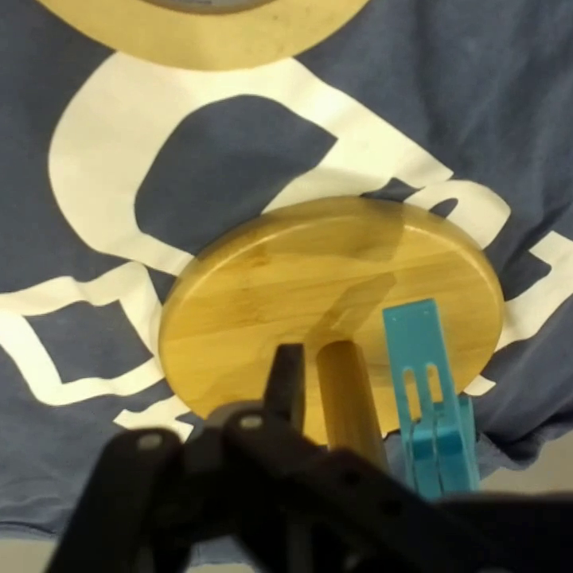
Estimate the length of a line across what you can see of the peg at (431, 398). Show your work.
Physical size ≈ 2.4 cm
Edge pixels: (396, 404), (459, 395)
Apparent size = √((459 − 396)² + (404 − 395)²) = 64 px
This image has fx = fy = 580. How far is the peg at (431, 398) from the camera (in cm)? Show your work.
Depth = focal length × physical size / apparent size = 580 × 2.4 / 64 = 21.8 cm
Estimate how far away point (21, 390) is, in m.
0.279
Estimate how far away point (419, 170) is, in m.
0.224
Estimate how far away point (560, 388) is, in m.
0.341
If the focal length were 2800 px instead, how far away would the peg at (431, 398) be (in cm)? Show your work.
Depth = focal length × physical size / apparent size = 2800 × 2.4 / 64 = 105.0 cm
